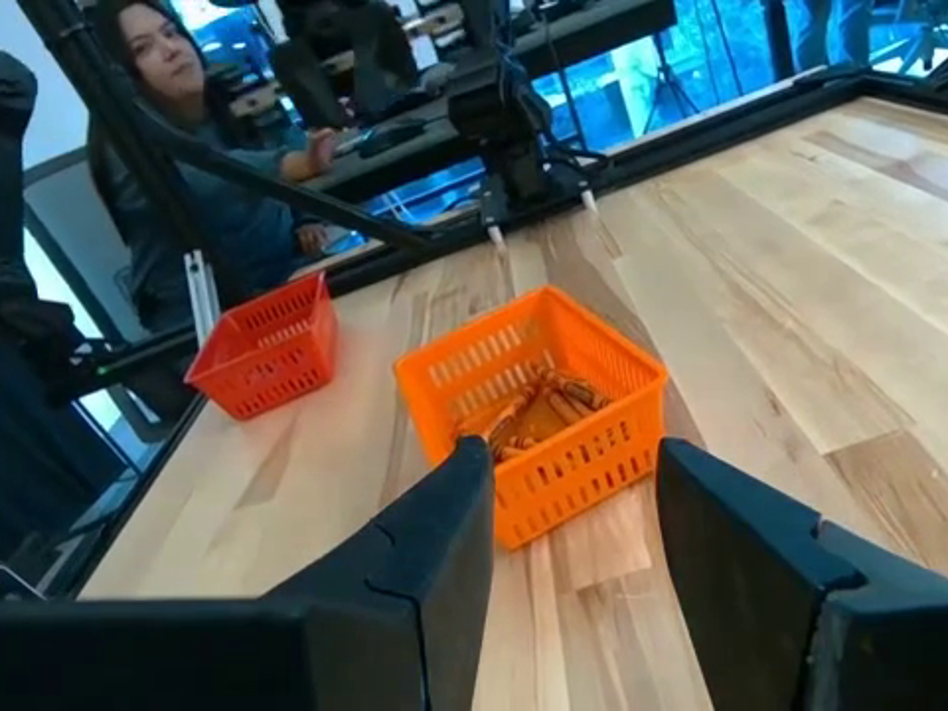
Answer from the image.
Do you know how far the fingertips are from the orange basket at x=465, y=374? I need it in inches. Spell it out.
Twelve inches
